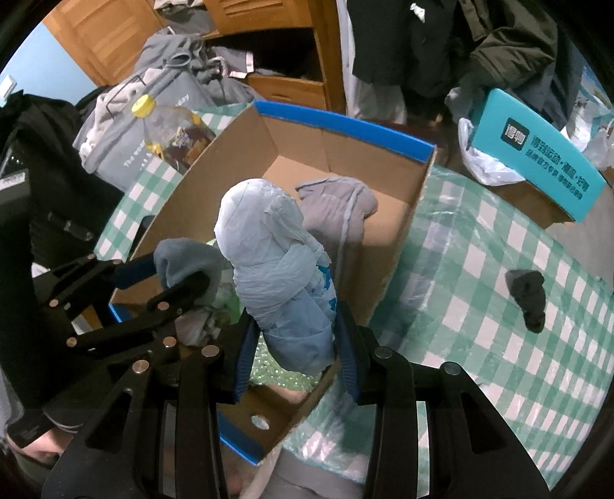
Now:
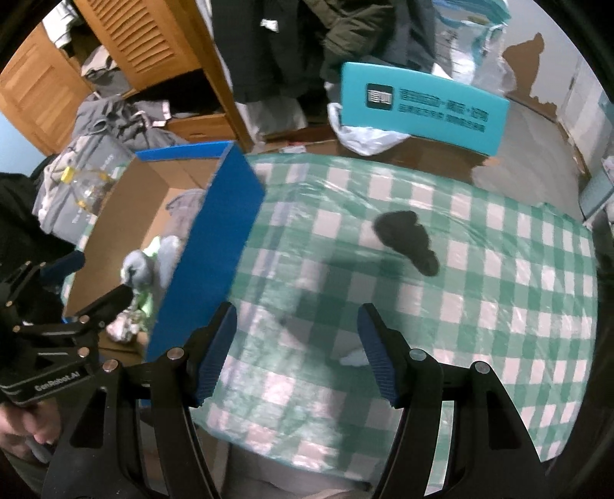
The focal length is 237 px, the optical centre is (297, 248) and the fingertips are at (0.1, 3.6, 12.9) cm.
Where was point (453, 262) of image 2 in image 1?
[547, 322]
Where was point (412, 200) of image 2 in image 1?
[535, 257]
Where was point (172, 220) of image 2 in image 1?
[310, 208]
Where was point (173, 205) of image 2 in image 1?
[313, 188]
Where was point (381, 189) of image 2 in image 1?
[516, 238]
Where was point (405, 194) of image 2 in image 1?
[532, 249]
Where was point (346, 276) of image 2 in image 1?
[479, 319]
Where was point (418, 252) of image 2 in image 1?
[536, 312]
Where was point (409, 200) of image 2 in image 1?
[533, 257]
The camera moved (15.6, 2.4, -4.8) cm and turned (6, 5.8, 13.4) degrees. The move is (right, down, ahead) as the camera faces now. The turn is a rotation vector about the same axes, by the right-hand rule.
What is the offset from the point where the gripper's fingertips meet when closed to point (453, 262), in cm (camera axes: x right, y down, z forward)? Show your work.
In image 1: (547, 322)
Lens distortion: too large to triangulate
Depth by eye ~ 25.6 cm
Right of the camera ~ 20.0 cm
Down from the camera ~ 1.8 cm
Offset = (right, down, depth) - fingertips = (20.0, 1.8, 25.6) - (0.1, 3.6, 12.9) = (19.9, -1.8, 12.7) cm
Between the fingers? no
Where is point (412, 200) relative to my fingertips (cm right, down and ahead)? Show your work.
In image 1: (535, 257)
Lens distortion: too large to triangulate
Depth by eye ~ 28.8 cm
Right of the camera ~ 15.5 cm
Down from the camera ~ -6.4 cm
Offset = (right, down, depth) - fingertips = (15.5, -6.4, 28.8) - (0.1, 3.6, 12.9) = (15.4, -10.0, 15.9) cm
Between the fingers? no
